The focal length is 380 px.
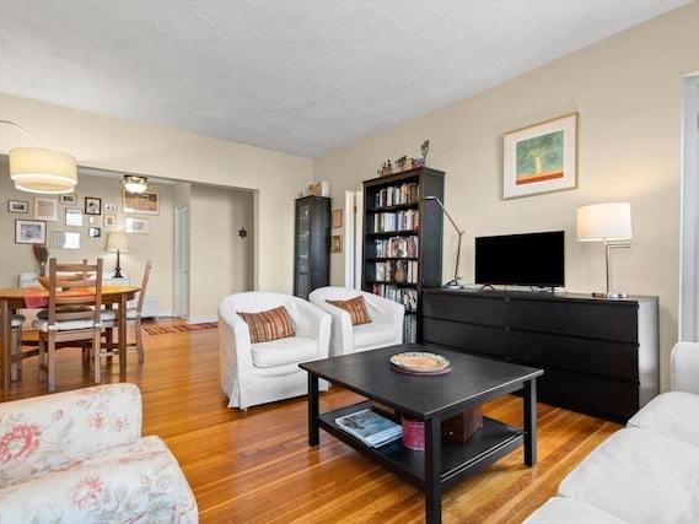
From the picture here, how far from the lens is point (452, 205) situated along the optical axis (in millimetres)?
4026

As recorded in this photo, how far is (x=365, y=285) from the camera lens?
4.64m

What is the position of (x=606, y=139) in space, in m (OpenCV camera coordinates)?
(1.95, -0.94, 2.94)

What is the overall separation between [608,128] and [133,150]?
475 centimetres

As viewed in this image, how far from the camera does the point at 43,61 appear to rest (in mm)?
3061

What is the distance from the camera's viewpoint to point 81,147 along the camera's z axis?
403cm

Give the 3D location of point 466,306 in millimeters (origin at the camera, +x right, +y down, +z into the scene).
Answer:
(1023, 390, 3357)

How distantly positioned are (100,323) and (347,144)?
375 cm

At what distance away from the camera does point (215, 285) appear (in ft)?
22.3

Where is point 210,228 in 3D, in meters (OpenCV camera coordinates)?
(-2.53, -0.60, 6.72)

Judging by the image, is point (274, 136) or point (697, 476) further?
point (274, 136)

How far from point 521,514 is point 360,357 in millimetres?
1072

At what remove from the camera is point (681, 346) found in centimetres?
186

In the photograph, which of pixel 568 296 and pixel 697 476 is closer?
pixel 697 476

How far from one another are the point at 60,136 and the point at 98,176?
9.61 feet

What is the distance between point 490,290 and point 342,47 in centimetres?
238

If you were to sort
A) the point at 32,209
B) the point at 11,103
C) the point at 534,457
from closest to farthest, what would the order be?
1. the point at 534,457
2. the point at 11,103
3. the point at 32,209

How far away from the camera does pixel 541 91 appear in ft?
10.9

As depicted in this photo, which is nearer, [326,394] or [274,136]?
[326,394]

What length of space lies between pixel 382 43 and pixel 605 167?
6.41 feet

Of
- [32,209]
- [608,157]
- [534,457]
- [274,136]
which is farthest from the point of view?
[32,209]

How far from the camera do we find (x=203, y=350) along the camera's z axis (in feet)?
14.6

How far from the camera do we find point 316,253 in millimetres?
5457
